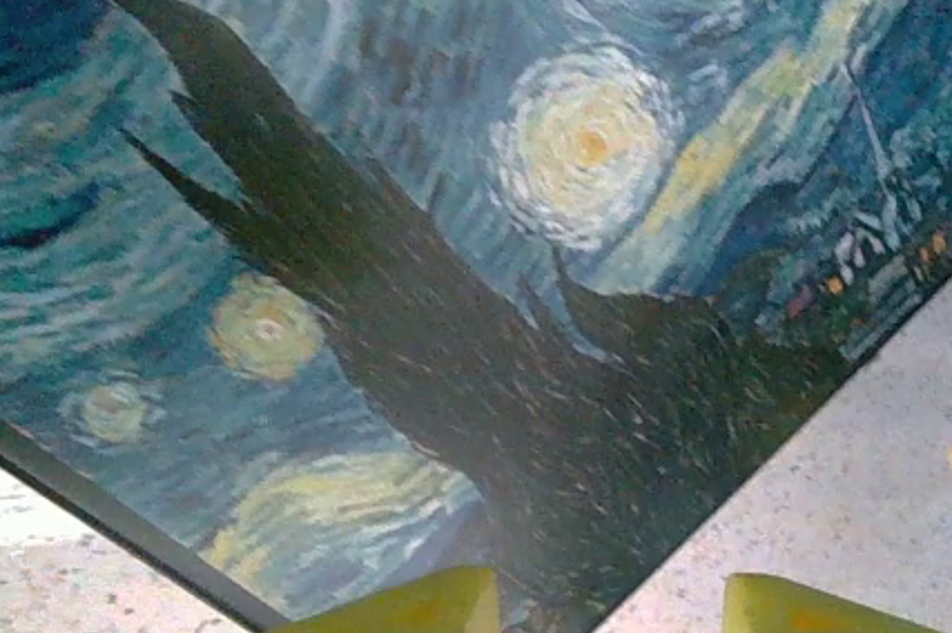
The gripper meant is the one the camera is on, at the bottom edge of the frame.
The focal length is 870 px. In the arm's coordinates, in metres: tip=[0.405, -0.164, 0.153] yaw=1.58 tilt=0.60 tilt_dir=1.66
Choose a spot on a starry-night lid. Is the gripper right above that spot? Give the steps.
Starry-night lid: pixel (556, 101)
Going straight down, the gripper lands at: (414, 404)
Gap right in the picture ≈ 0.026 m
Gap up in the picture ≈ 0.044 m
Picture right, in the arm's axes = (cos(yaw), sin(yaw)) = (cos(1.58), sin(1.58)) = (-0.009, 1.000)
Picture up, in the arm's axes = (-sin(yaw), cos(yaw)) = (-1.000, -0.009)
Move = gap right × picture right + gap up × picture up = 0.026 × (-0.009, 1.000) + 0.044 × (-1.000, -0.009) = (-0.044, 0.026) m
Target = tip + move = (0.405, -0.164) + (-0.044, 0.026) = (0.361, -0.138) m
Length of the move = √((-0.044)² + 0.026²) = 0.051 m
Lined up (within 0.02 m)? 0.051 ≥ 0.02, so no
